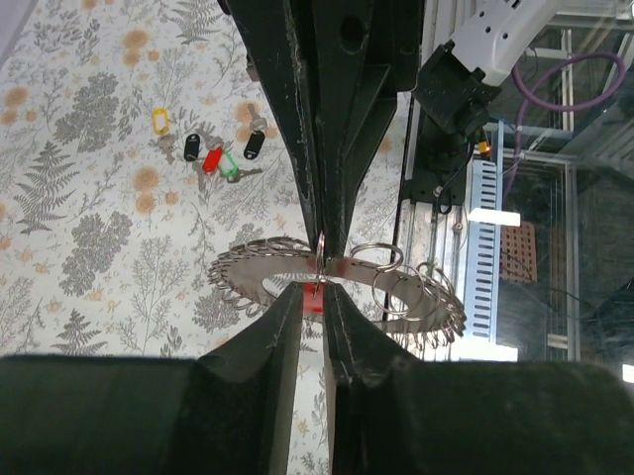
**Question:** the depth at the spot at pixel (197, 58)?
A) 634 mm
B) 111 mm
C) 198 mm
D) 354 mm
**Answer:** A

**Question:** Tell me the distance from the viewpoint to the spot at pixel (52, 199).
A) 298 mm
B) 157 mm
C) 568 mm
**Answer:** C

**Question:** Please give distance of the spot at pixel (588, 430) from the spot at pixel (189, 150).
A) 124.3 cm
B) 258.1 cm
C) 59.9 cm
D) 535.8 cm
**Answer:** C

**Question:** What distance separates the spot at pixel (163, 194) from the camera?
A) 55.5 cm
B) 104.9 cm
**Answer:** A

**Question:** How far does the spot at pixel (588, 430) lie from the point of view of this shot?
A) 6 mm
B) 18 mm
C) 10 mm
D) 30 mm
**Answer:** D

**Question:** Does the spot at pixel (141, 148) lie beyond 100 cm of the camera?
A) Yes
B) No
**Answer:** B

